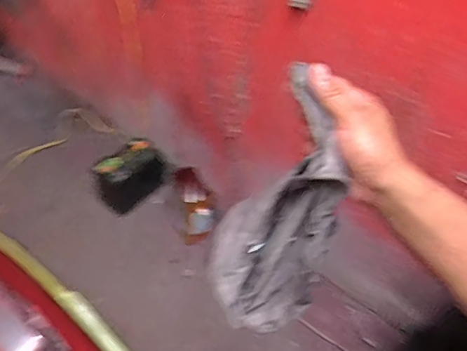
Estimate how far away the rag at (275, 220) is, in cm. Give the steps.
Edges: (307, 65), (226, 316)
Actual size ≈ 28.1 cm
Size in the image = √((307 - 226)² + (316 - 65)²) = 264 px
Focal length ≈ 440 px
Distance from the camera = focal length × actual size / size in the image = 440 × 28.1 / 264 = 46.8 cm
